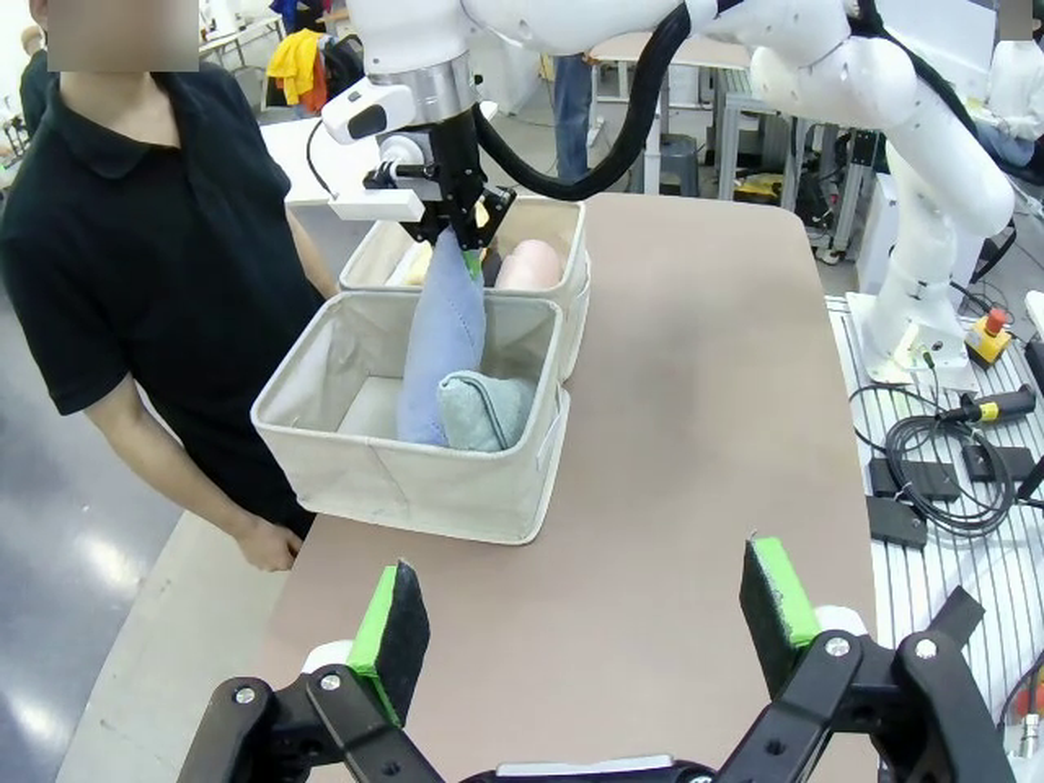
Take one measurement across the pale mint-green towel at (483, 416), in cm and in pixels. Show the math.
True size ≈ 6.5 cm
Endpoints: (480, 451), (487, 377)
Size in the image = √((487 - 480)² + (451 - 377)²) = 74 px
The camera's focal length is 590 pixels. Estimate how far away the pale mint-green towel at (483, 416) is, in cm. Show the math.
Depth = focal length · true size / size in the image = 590 · 6.5 / 74 = 51.8 cm
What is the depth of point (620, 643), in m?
0.498
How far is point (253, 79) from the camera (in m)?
4.227
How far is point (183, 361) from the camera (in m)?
0.627
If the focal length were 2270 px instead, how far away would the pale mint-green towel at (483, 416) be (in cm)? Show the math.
Depth = focal length · true size / size in the image = 2270 · 6.5 / 74 = 199.4 cm
